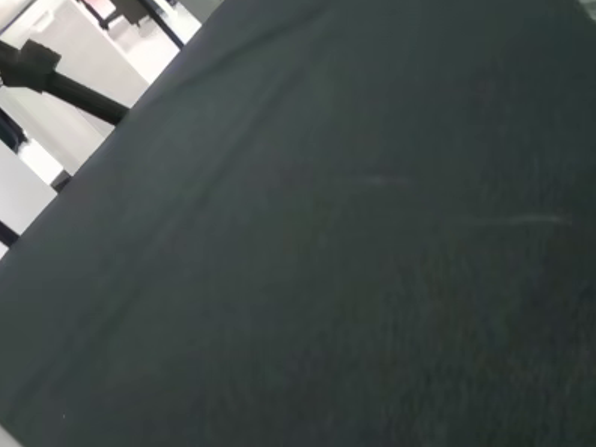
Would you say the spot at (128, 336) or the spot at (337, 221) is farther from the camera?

the spot at (128, 336)

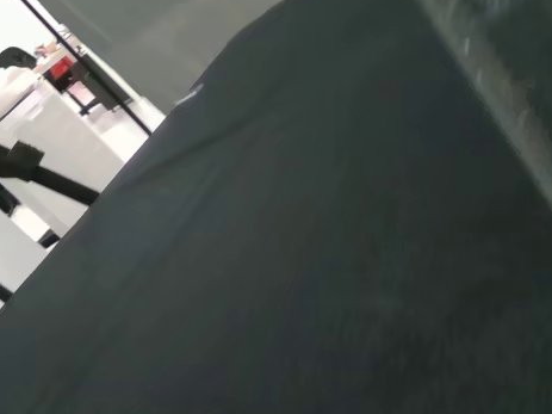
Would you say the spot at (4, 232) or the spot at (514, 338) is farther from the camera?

the spot at (4, 232)

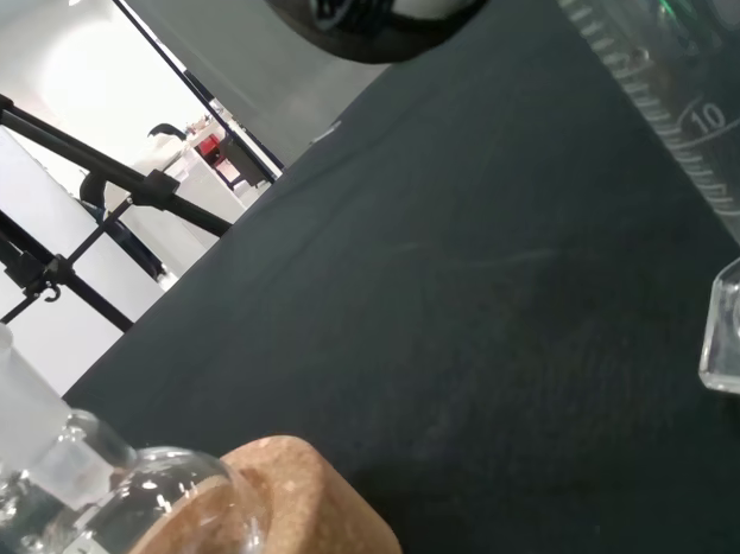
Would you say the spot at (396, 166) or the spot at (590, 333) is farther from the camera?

the spot at (396, 166)

